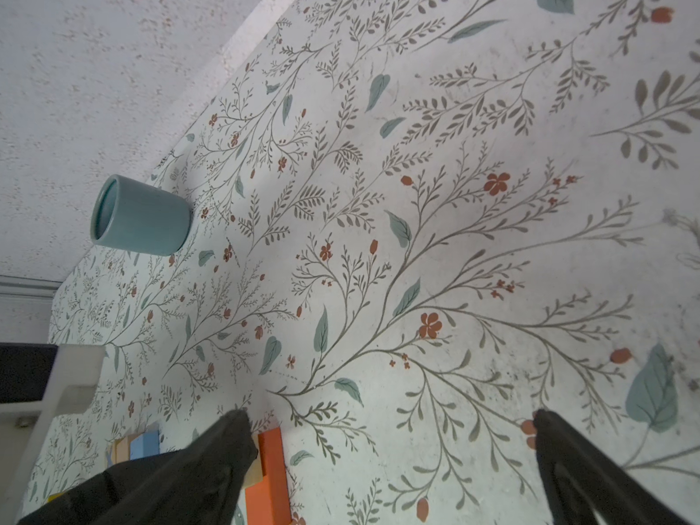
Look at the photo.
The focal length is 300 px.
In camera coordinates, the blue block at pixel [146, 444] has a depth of 31.0cm.
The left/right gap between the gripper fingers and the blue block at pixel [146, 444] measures 25.6cm left.
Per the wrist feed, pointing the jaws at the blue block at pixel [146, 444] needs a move down.
